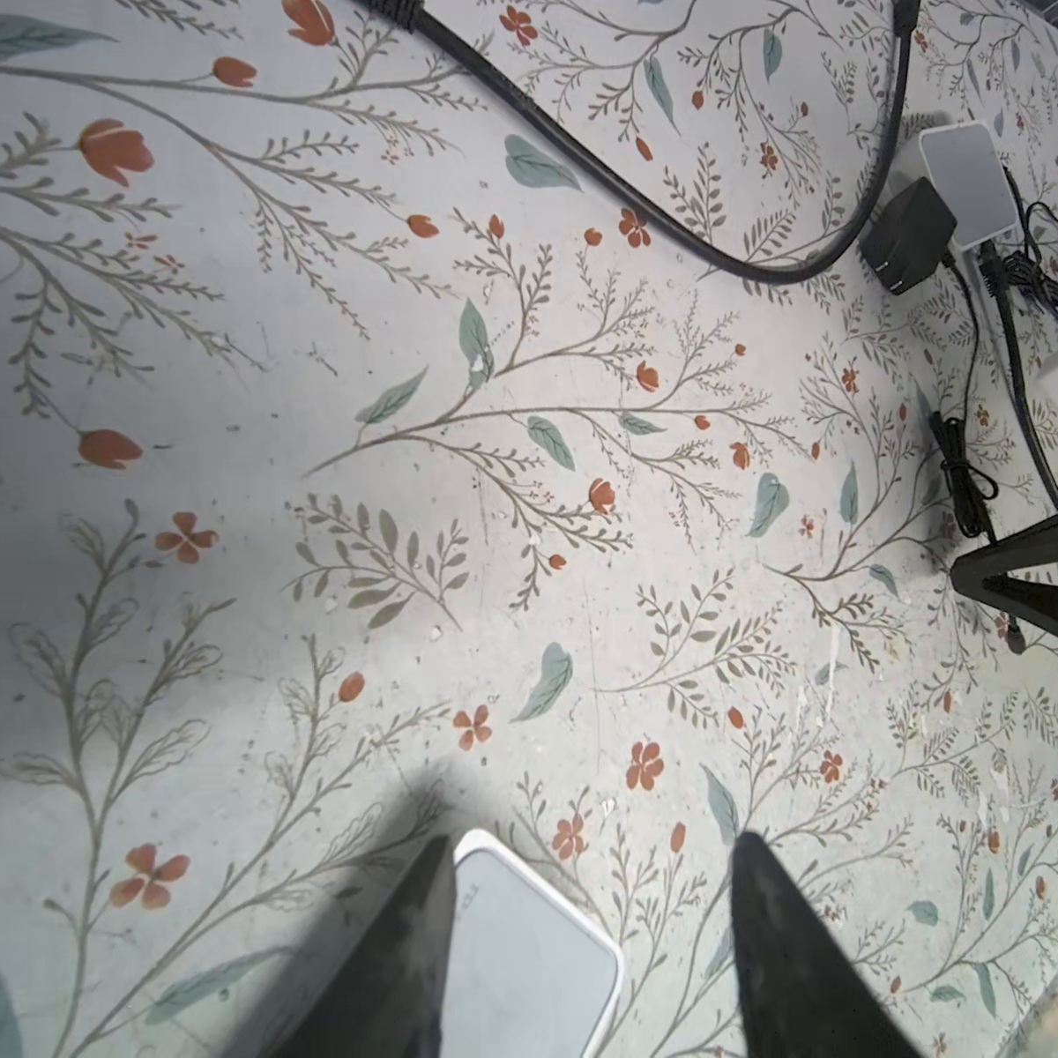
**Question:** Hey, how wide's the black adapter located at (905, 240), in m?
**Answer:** ~0.058 meters

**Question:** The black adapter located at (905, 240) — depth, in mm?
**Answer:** ~320 millimeters

